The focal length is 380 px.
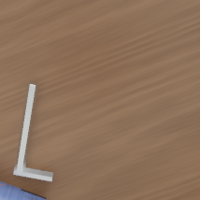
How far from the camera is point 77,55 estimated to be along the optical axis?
0.649 feet

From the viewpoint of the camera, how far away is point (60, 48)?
0.644ft

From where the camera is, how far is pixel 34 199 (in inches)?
8.58

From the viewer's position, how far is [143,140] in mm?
217

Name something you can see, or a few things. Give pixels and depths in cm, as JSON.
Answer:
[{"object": "hex key", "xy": [26, 136], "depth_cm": 21.0}]
